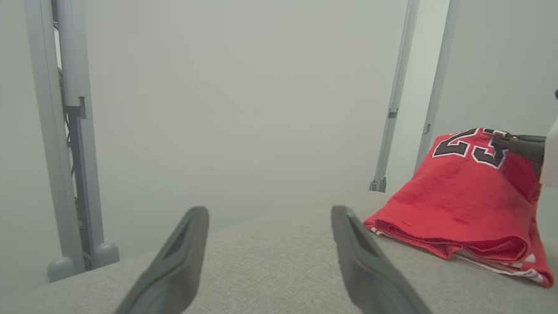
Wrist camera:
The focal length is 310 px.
Prompt: closest to cam between the surface at <375, 274> and the surface at <24, 53>?
A. the surface at <24, 53>
B. the surface at <375, 274>
Response: B

Prompt: Tell me how far it is between the surface at <284, 41> and the surface at <375, 274>.
A. 37 cm
B. 73 cm
Response: B

Prompt: Where along the depth axis is the surface at <284, 41>, counting from the camera?
A. 48 cm
B. 74 cm
C. 113 cm
D. 172 cm
Response: B

Prompt: Please tell me the depth of the surface at <385, 124> as seen from the camera.
A. 51 cm
B. 112 cm
Response: B

Prompt: Is the surface at <23, 81> more remote from the camera than the surface at <223, 68>?
A. Yes
B. No
Response: B

Prompt: What distance is the surface at <30, 196> from the camera at?
A. 44 cm
B. 72 cm
Response: A

Prompt: How far is the surface at <24, 53> away from the surface at <23, 81>?
A. 1 cm
B. 4 cm
C. 2 cm
Response: B

